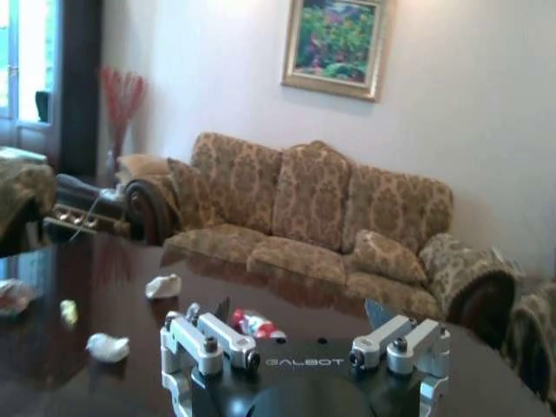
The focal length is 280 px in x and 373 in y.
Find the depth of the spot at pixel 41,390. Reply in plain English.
That's 0.50 metres.

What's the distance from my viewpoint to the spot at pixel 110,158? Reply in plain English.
About 2.55 metres.

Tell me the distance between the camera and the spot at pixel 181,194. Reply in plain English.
The camera is 1.83 metres from the spot at pixel 181,194.

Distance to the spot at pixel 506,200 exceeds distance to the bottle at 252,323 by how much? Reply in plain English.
I'd say 1.46 metres.

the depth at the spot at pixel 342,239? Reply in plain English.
Maybe 2.10 metres.

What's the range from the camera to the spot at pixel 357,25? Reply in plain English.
Close to 2.27 metres.

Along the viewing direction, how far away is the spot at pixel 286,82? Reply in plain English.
Close to 2.42 metres.

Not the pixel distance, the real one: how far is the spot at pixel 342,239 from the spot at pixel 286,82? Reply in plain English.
approx 1.11 metres

